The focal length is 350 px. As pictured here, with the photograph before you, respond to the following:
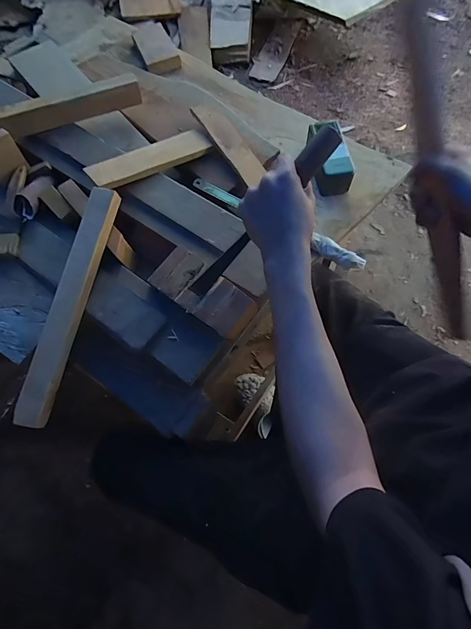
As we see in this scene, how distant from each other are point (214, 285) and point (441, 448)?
1.084 ft

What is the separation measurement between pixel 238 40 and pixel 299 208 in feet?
5.846

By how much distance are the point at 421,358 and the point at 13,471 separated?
115.3 centimetres

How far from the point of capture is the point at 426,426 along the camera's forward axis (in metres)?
0.409

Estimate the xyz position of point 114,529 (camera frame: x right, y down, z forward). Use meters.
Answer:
(-0.355, 0.630, 1.011)

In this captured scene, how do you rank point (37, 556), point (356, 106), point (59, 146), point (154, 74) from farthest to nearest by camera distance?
point (356, 106)
point (37, 556)
point (154, 74)
point (59, 146)

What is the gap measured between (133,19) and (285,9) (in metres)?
0.815

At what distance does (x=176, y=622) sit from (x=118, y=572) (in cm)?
19.5

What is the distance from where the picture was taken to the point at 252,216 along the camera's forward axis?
16.29 inches

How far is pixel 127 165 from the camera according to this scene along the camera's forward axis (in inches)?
22.95

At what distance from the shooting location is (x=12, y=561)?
1005 millimetres

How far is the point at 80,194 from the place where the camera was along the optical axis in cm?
56.4

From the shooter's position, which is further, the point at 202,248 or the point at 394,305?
the point at 394,305

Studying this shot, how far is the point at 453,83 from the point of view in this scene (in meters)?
1.743

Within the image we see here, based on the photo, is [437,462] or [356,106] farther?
[356,106]

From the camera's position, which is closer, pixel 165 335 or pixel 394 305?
pixel 165 335

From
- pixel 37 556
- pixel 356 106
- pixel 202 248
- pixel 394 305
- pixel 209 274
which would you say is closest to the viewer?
pixel 209 274

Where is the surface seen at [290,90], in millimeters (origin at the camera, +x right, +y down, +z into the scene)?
(278, -1132, 1750)

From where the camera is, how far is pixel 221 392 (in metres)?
1.119

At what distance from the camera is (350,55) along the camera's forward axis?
187.8cm

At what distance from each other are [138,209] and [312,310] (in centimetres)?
35.8

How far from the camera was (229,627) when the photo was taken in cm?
91.2

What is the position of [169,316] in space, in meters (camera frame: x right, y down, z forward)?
(-0.095, 0.003, 0.495)
